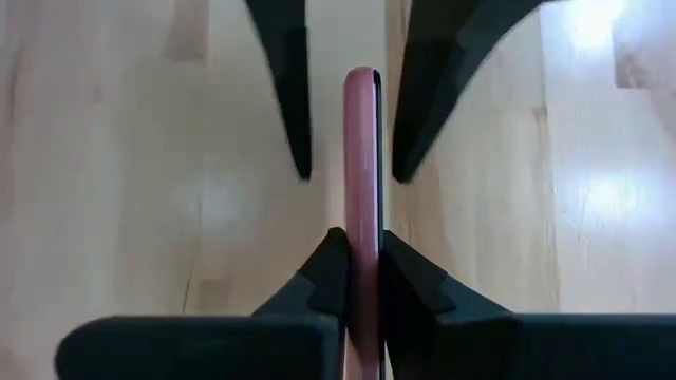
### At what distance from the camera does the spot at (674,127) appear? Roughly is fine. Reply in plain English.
Measured from the camera, the spot at (674,127) is 21 centimeters away.

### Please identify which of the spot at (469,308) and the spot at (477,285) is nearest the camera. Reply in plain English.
Checking the spot at (469,308) against the spot at (477,285), the one with less depth is the spot at (469,308).

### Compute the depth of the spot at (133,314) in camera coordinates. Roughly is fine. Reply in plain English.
Seen from the camera, the spot at (133,314) lies at a depth of 16 centimeters.

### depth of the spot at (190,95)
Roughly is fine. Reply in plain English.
From where the picture was taken, the spot at (190,95) is about 17 centimeters away.

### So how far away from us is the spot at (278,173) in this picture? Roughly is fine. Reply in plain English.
From the viewpoint of this photo, the spot at (278,173) is 17 centimeters away.

